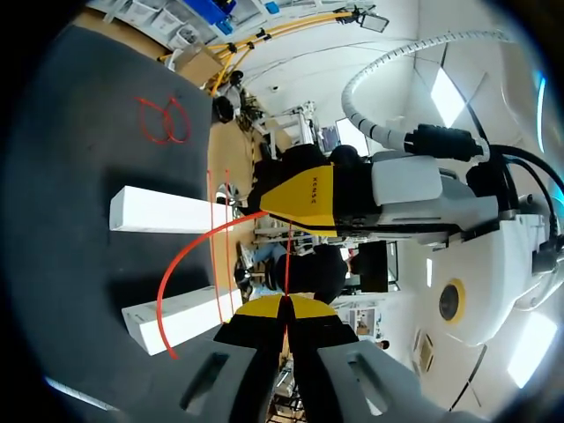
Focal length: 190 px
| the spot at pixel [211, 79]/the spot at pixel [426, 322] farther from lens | The spot at pixel [426, 322]. |
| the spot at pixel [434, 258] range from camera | 256 centimetres. |
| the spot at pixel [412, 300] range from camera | 362 centimetres. |
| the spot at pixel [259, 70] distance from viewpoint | 192 centimetres. |
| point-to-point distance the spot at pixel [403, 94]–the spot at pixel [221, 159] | 328 centimetres. |
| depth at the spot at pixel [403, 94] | 235 centimetres. |
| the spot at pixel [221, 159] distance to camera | 176 centimetres. |
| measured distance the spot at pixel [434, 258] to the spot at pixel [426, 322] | 145 centimetres. |
